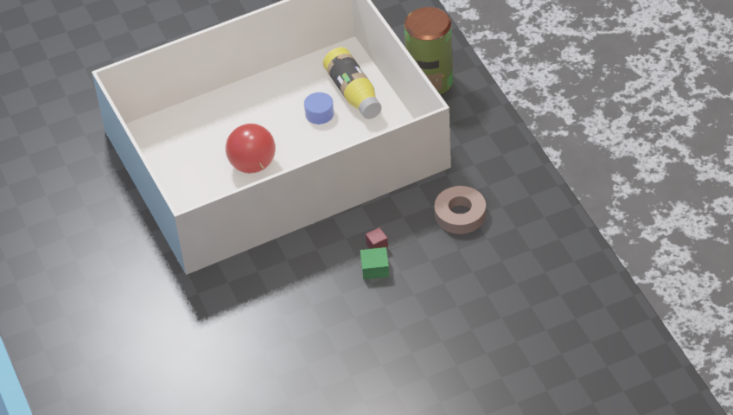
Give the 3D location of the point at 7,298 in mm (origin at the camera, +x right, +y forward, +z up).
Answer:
(-478, 2688, -121)

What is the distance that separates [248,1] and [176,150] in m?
0.317

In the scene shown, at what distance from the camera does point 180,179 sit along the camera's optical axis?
2808mm

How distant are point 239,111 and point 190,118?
71 mm

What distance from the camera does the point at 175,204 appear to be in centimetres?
277.8

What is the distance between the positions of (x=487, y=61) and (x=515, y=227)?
4.502 ft

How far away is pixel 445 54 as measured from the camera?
2.834 meters

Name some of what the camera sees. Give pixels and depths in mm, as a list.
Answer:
- cylinder (319, 108): 2849 mm

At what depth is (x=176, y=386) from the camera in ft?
8.460

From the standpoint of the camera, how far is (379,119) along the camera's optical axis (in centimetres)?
286.2

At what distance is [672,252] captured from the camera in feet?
12.172

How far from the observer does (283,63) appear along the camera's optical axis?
294.5cm

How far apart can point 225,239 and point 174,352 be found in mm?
172

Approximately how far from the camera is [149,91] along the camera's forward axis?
2.860 metres

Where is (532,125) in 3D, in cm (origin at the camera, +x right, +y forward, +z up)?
(32.3, 393.5, 15.9)

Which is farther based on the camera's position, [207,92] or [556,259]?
[207,92]

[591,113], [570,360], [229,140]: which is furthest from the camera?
[591,113]

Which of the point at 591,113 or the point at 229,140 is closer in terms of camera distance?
the point at 229,140
